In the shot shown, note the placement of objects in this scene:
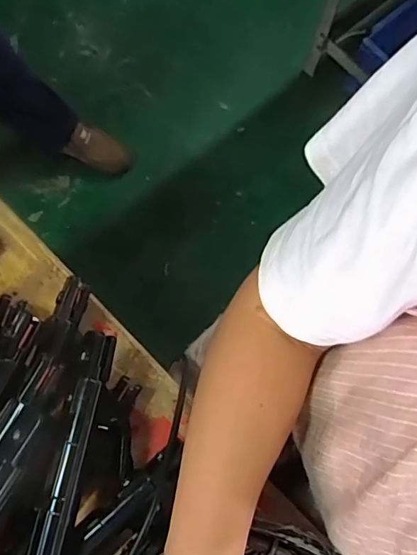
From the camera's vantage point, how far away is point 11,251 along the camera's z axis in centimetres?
49.2

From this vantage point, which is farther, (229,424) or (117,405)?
(117,405)

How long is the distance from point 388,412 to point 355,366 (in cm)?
5.5

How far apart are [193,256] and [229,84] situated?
74.2 cm

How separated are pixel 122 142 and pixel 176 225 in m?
0.281

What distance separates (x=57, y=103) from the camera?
1315 mm

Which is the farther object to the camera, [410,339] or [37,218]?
[37,218]

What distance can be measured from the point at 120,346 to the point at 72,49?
139.1cm

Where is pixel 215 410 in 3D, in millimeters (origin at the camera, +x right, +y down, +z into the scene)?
(4, 85, 314)

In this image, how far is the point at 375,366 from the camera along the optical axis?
11.04 inches

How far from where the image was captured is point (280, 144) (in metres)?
1.487

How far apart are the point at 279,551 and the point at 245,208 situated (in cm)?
111.4

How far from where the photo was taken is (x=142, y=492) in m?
0.385

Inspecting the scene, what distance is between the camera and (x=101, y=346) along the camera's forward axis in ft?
1.308

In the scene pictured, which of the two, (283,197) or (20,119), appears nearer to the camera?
(20,119)

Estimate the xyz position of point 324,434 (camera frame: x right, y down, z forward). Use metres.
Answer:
(0.077, 0.105, 0.330)

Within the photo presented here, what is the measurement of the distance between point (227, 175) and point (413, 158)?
1.241 m

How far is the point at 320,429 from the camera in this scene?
0.340 m

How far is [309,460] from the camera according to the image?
35.3 centimetres

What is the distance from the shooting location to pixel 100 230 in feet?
4.305

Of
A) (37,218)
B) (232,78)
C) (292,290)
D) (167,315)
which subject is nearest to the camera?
(292,290)

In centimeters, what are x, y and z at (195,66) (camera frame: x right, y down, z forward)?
(-4.8, -67.9, 175.4)

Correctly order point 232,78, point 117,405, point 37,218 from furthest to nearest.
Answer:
point 232,78 > point 37,218 > point 117,405
